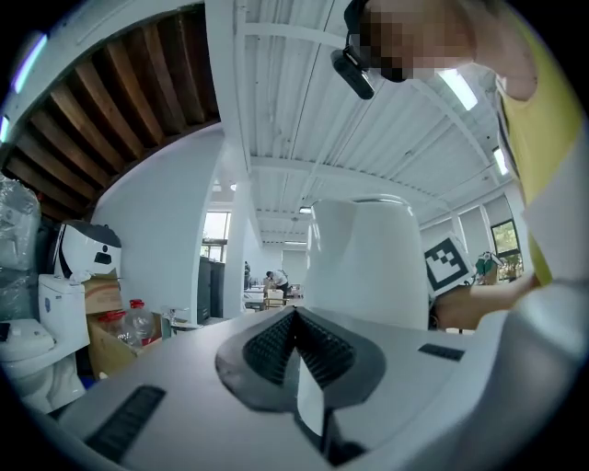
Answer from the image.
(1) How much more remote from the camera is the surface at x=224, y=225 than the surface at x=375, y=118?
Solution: 17.0 feet
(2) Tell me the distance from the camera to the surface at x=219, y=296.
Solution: 5.9 feet
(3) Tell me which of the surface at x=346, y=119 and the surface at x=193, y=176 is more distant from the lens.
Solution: the surface at x=346, y=119
